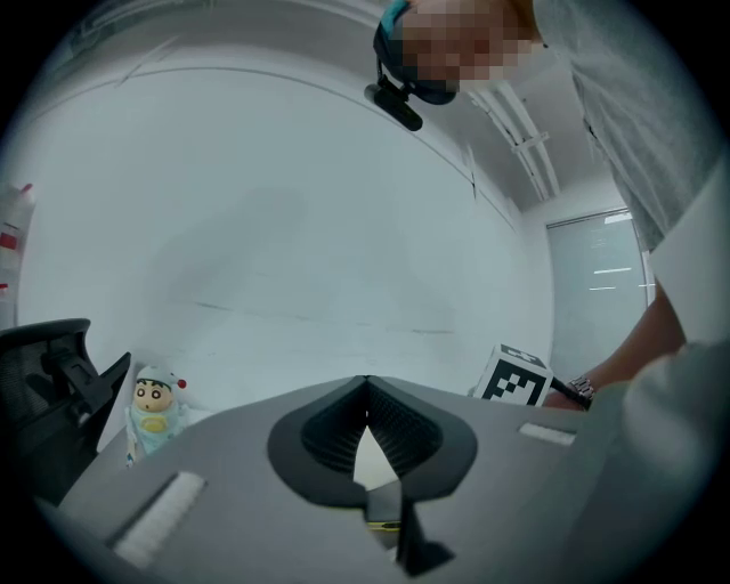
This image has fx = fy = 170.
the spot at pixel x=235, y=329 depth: 37.4 cm
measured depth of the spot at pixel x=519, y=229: 153.8 cm
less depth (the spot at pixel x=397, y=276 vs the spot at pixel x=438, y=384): The spot at pixel x=397, y=276
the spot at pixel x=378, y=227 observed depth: 59.1 cm
